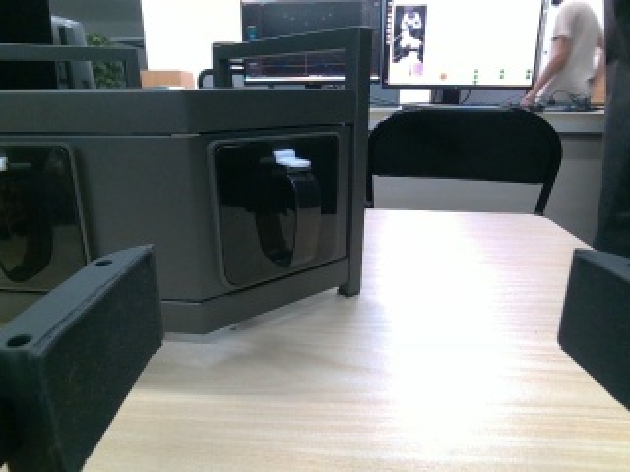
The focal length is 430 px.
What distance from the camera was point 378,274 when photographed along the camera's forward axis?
0.308 m

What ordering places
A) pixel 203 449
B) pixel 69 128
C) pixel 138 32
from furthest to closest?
1. pixel 138 32
2. pixel 69 128
3. pixel 203 449

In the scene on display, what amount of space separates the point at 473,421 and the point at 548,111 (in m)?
1.664

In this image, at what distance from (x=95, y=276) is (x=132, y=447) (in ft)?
0.314

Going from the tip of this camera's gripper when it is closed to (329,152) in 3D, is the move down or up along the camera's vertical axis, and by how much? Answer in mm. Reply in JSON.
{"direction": "up", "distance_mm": 52}

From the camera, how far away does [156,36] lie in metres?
4.414

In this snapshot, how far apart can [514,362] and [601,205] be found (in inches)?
50.71

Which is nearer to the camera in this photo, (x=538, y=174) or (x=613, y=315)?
(x=613, y=315)

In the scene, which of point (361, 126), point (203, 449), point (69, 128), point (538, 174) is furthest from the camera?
point (538, 174)

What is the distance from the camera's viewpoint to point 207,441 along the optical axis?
148 millimetres

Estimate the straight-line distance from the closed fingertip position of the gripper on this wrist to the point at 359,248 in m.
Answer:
0.148

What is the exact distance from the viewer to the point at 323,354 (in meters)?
0.203

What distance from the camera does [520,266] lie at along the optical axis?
12.81 inches

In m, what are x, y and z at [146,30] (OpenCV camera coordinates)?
(-1.751, -2.142, 4.444)

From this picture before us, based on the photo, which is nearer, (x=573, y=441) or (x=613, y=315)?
(x=613, y=315)

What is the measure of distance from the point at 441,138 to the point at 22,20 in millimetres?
1340

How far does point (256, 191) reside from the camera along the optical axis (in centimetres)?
19.9

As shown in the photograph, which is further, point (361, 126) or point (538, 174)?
point (538, 174)

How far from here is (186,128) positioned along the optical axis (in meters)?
0.173

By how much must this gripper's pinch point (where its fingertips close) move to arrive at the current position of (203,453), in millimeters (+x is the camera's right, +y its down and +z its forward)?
(-47, 65, 31)

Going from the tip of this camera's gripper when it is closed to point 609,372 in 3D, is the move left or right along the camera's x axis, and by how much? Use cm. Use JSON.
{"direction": "right", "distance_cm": 5.4}

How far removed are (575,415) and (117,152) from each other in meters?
0.213

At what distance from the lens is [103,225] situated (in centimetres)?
19.4

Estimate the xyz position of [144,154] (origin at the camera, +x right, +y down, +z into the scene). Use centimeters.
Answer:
(-7.2, -3.4, 18.0)

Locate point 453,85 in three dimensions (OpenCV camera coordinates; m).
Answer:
(0.573, -0.622, 1.757)

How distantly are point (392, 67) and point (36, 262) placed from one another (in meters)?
1.803

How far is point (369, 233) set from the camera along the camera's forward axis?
1.340 ft
